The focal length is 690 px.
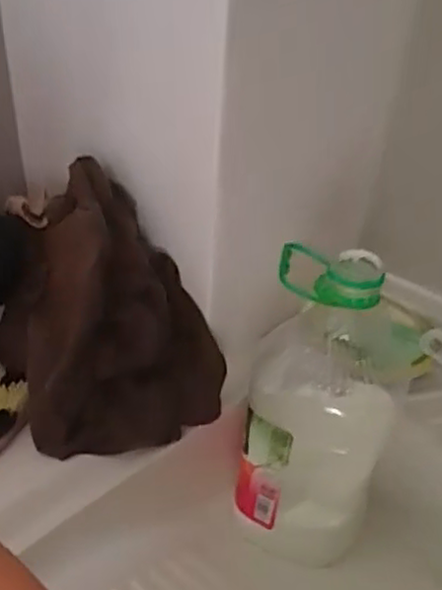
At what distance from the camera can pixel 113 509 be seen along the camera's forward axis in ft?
1.889

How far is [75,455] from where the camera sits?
572 mm

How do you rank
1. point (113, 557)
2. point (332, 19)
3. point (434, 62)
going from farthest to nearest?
point (434, 62) > point (332, 19) > point (113, 557)

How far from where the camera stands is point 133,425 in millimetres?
593

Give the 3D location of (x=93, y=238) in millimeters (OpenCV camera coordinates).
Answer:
(-108, -45, 574)

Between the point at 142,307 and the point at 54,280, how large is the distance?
82mm

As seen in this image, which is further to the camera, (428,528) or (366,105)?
(366,105)

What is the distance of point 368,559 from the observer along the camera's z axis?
615mm

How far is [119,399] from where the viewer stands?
582 millimetres

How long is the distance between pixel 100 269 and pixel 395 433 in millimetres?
309

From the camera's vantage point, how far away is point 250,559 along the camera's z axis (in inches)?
24.81

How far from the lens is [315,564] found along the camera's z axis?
63.4cm

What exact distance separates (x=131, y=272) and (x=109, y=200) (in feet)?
0.234

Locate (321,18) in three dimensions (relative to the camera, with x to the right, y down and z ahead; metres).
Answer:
(0.079, -0.231, 0.652)

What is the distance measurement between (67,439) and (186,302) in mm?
159

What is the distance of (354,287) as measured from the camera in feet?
1.681

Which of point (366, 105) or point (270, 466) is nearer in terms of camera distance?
point (270, 466)

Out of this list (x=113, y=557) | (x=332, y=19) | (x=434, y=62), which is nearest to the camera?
(x=113, y=557)

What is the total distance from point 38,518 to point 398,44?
539 millimetres

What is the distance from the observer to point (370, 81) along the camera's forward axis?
75.1cm

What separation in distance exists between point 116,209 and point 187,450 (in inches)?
8.90

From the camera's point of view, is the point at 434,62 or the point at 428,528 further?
the point at 434,62

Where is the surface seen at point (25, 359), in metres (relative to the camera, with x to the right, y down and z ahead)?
(-0.180, 0.059, 0.611)
